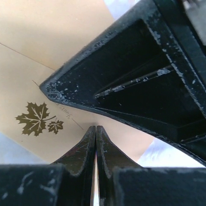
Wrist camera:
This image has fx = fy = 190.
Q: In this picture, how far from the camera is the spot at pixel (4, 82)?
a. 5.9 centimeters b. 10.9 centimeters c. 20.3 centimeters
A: b
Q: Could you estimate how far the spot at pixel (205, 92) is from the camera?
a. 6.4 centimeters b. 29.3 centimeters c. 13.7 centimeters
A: a
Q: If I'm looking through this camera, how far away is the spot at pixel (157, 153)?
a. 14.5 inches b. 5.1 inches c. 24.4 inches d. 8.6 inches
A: d
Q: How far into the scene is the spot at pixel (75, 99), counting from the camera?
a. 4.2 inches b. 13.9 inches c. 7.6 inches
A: a
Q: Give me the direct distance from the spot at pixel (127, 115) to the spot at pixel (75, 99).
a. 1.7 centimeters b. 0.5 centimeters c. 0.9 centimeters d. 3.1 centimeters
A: d
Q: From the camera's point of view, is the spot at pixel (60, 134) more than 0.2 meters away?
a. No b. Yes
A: a
